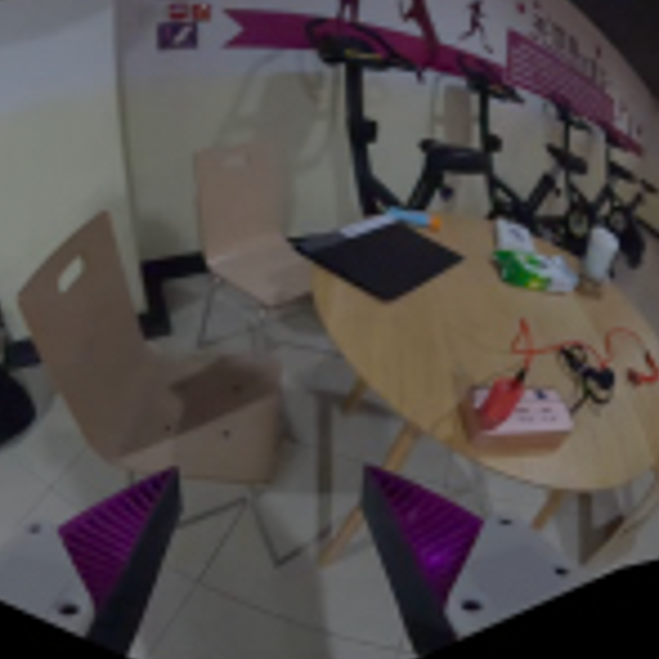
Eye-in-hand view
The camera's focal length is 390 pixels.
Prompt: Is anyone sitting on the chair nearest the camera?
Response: No, that chair is empty.

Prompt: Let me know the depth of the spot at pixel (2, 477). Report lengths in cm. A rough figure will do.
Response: 96 cm.

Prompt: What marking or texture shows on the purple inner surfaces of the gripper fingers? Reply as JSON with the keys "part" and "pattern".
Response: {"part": "purple inner surfaces of the gripper fingers", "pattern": "parallel ridges"}

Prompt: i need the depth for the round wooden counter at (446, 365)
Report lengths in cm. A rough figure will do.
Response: 57 cm.

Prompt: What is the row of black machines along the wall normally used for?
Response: Indoor cycling exercise

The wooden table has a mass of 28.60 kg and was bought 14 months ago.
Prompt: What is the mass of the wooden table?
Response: The wooden table has a mass of 28.60 kg.

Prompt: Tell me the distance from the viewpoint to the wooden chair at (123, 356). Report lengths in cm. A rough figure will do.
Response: 85 cm.

